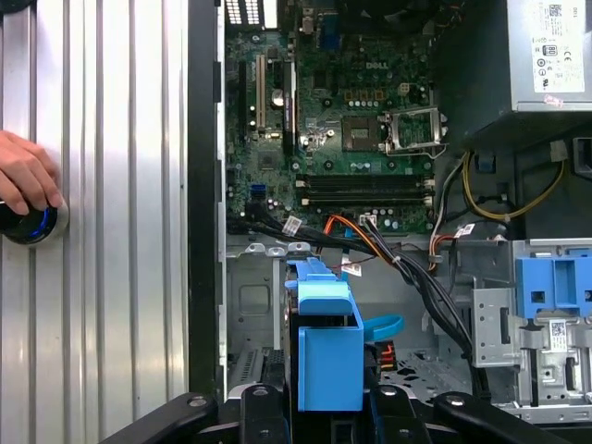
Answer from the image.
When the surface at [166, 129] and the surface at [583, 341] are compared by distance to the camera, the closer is the surface at [583, 341].
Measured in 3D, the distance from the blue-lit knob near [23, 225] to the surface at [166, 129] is 18.7 centimeters.
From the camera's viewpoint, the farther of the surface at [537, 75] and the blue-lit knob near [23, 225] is the blue-lit knob near [23, 225].
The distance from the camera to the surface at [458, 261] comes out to 37.5 centimeters.
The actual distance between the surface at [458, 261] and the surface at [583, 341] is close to 12.1 centimeters.
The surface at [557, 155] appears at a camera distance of 36.5 centimeters.
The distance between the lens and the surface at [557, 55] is 30.0 centimeters.
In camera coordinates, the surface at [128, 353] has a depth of 43.1 centimeters.
